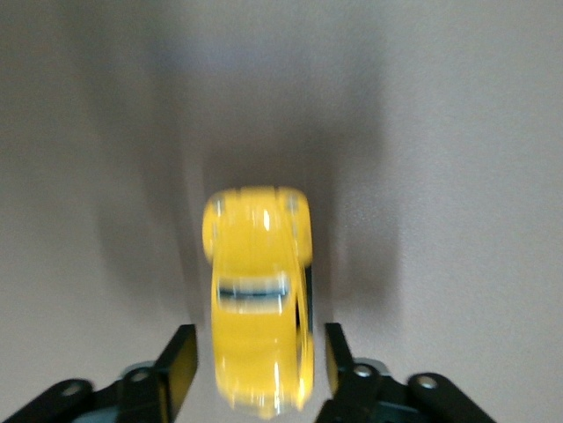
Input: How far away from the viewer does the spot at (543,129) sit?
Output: Roughly 14.5 centimeters
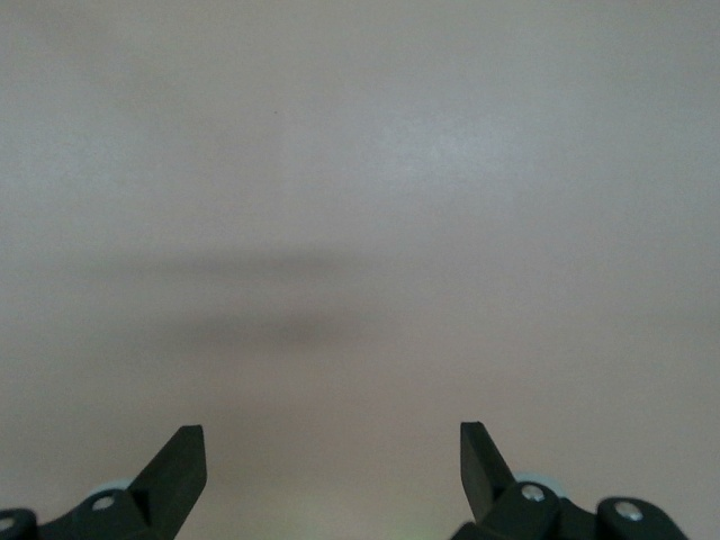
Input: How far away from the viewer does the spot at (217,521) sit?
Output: Roughly 65.9 centimeters
